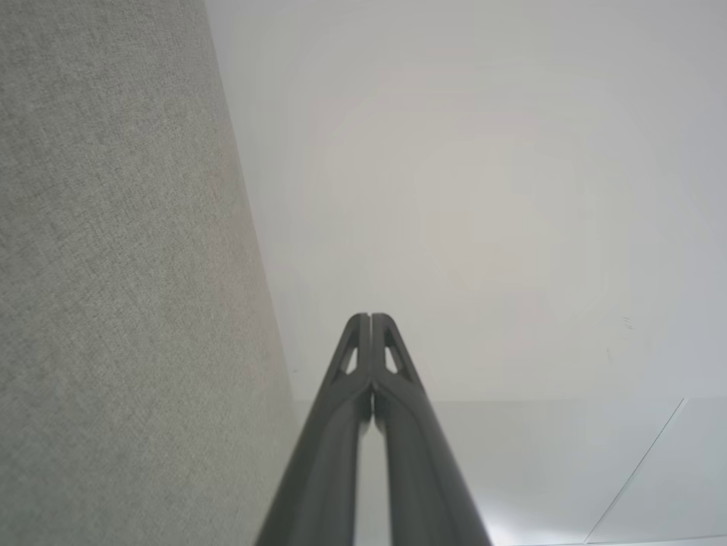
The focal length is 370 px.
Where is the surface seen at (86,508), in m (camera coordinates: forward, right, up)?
(0.172, -0.127, -0.109)

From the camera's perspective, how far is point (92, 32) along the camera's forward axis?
0.577 feet

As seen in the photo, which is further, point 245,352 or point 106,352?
point 245,352

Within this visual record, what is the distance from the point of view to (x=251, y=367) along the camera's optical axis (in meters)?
0.371

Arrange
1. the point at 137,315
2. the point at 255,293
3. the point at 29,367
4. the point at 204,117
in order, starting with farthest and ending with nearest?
the point at 255,293 > the point at 204,117 > the point at 137,315 > the point at 29,367

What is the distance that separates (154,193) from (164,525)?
0.201 m

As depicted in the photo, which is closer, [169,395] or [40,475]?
[40,475]

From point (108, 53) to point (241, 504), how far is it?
0.357 meters

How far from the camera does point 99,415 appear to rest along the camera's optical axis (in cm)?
17.8

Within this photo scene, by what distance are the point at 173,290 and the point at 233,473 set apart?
185 millimetres

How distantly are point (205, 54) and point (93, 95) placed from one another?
0.155 m

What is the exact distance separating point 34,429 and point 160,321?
0.278 ft

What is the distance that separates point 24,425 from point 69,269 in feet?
0.207

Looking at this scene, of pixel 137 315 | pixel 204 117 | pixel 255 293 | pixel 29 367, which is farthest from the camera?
pixel 255 293

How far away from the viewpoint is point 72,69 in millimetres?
164

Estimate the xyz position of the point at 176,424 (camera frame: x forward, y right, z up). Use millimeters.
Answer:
(240, -118, -96)

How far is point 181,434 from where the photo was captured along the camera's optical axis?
0.246 metres

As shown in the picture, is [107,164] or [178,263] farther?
[178,263]

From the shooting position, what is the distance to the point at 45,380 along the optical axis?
0.151 m

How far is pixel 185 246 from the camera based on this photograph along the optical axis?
0.255m

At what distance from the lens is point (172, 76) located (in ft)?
0.812

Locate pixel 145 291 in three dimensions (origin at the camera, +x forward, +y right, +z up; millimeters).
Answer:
(213, -122, -10)

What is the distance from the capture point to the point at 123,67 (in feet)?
0.647
